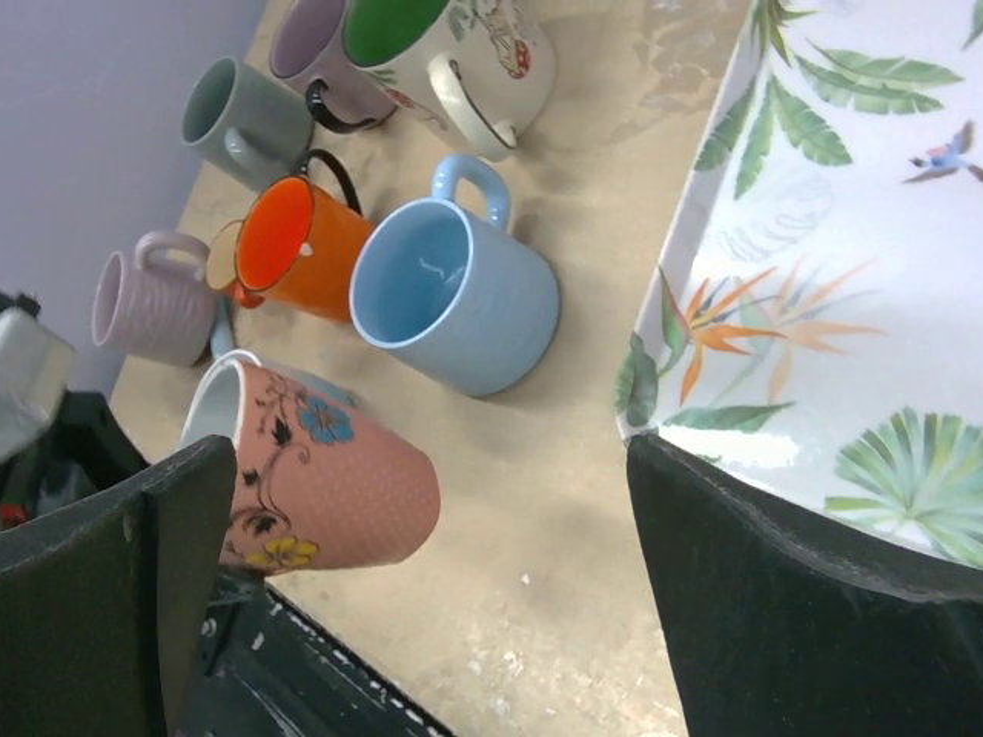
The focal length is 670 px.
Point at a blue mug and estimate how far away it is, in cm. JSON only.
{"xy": [455, 329], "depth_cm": 35.5}
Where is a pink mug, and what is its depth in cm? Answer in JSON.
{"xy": [155, 303], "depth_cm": 58.9}
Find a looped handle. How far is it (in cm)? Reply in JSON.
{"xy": [314, 99], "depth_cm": 50.4}
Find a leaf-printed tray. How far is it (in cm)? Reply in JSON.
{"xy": [848, 361], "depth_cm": 29.6}
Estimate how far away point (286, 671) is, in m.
0.465
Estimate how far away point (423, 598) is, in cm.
41.4
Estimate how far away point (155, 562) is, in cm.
10.7
